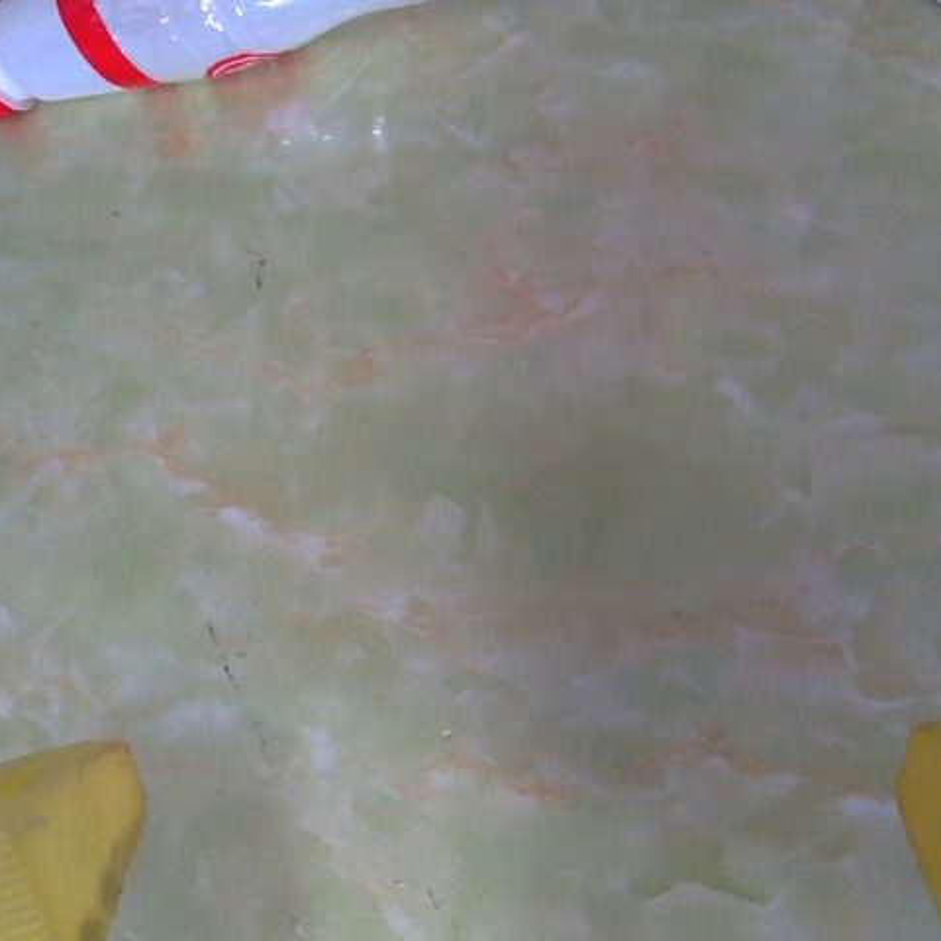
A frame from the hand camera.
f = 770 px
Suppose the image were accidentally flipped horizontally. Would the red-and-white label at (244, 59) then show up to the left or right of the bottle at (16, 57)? Left.
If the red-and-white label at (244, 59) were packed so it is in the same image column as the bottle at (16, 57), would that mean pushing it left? Yes.
